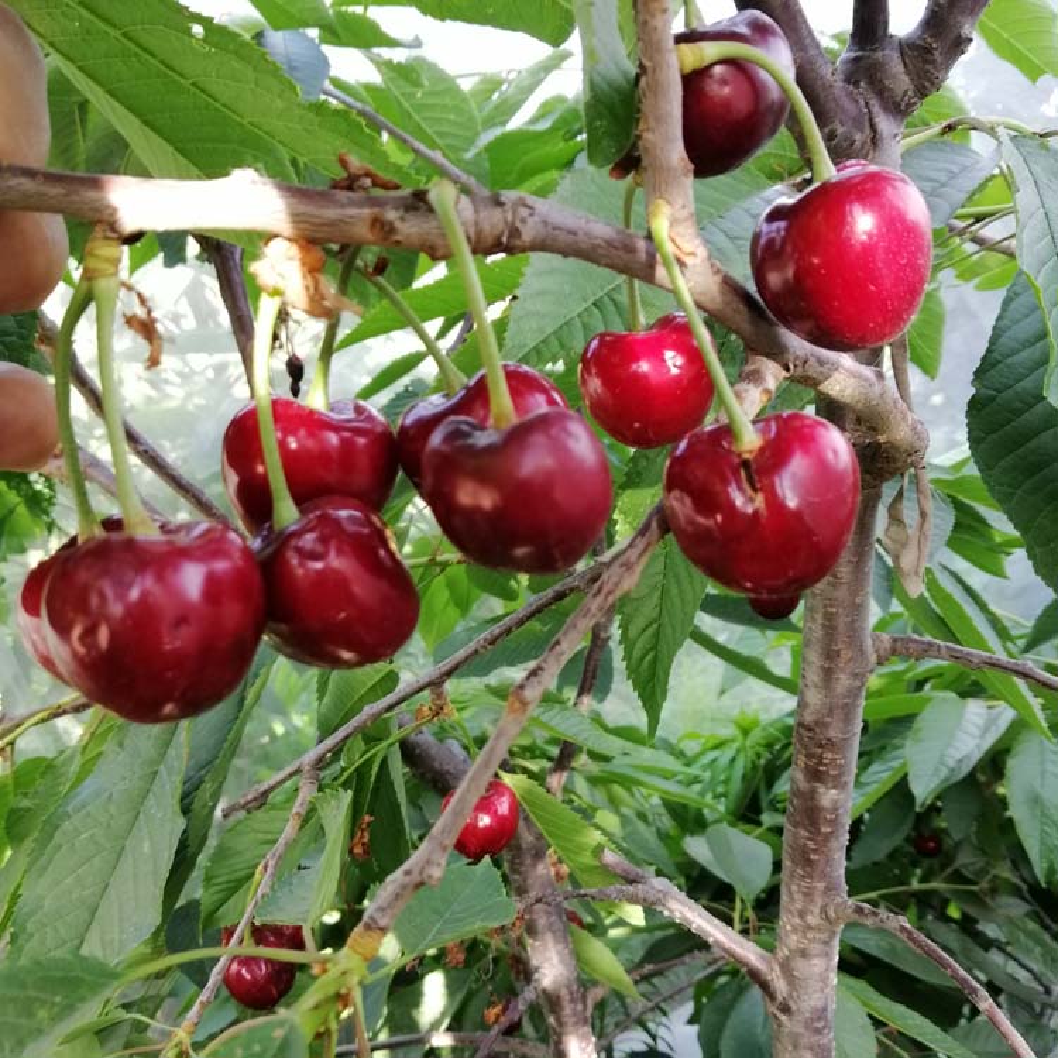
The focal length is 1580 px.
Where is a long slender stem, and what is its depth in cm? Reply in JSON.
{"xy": [65, 411], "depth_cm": 19.4}
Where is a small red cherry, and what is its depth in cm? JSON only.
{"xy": [763, 504], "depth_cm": 20.5}
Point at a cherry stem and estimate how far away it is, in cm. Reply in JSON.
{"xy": [107, 377], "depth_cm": 18.1}
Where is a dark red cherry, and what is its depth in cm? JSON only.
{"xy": [155, 618], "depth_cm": 18.9}
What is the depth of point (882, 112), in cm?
29.5
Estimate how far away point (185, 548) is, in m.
0.19
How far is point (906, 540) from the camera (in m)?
0.28
